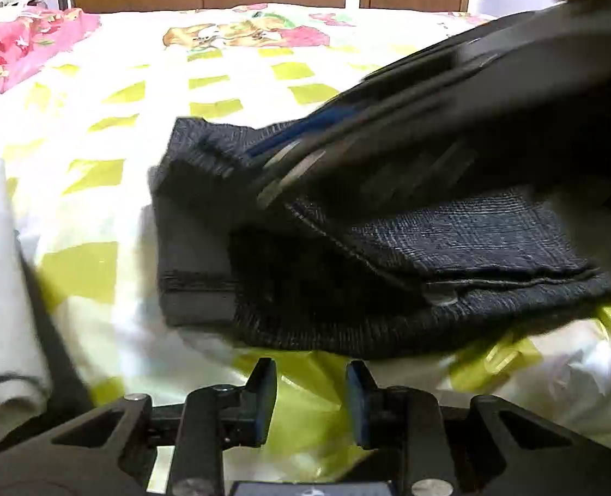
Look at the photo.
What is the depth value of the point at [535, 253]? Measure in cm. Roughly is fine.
23 centimetres or so.

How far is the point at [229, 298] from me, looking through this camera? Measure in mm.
About 186 millimetres from the camera.

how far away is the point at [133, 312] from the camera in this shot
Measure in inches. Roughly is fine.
Roughly 8 inches from the viewpoint.

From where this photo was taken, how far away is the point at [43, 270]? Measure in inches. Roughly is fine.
9 inches, roughly.

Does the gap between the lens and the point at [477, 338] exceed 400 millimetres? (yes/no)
no

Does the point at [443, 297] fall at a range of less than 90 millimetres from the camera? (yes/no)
no

